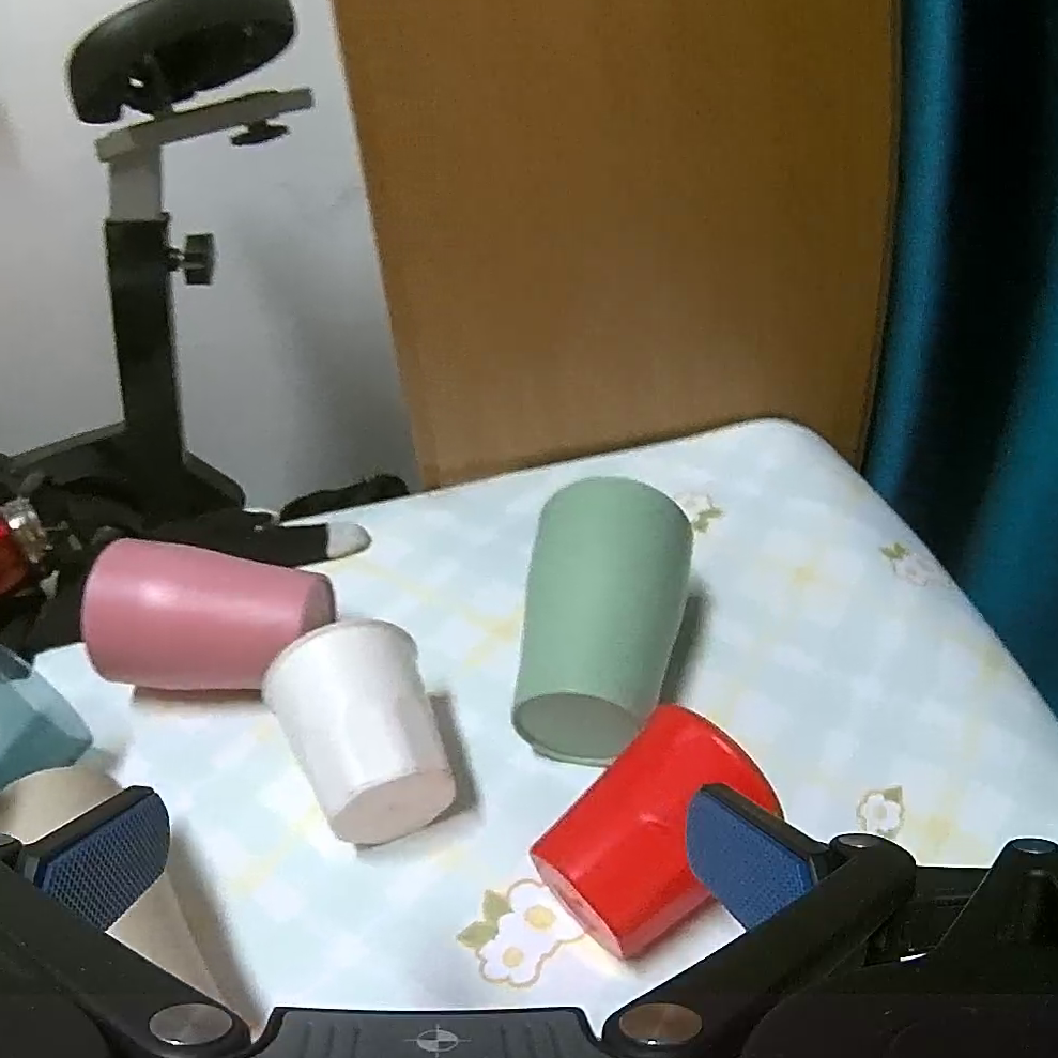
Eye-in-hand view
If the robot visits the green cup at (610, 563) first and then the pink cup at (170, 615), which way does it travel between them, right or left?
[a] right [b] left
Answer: b
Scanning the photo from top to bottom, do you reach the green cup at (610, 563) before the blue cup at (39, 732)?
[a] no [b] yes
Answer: b
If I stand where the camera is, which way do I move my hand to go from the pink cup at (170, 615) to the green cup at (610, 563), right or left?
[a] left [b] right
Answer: b
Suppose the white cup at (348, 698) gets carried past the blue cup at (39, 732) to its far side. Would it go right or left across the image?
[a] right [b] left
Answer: b
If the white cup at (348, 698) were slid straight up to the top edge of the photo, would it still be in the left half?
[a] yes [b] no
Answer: a
